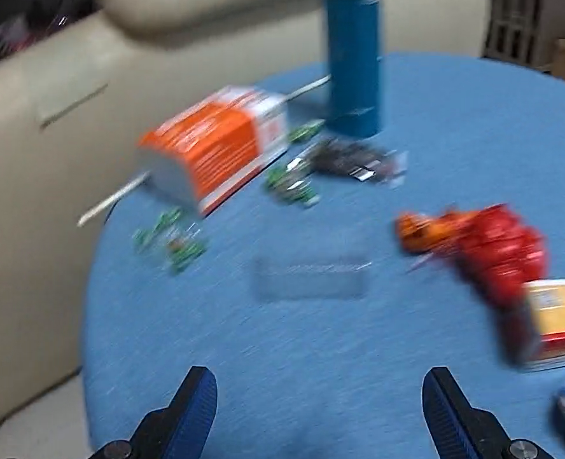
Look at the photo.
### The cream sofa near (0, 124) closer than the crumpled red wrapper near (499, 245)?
No.

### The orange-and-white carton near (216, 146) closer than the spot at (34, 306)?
Yes.

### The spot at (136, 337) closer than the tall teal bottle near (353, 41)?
Yes.

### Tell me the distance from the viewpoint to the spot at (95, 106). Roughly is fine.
50 cm.

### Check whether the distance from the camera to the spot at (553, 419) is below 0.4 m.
Yes.

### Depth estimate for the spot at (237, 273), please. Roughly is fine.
30 cm.

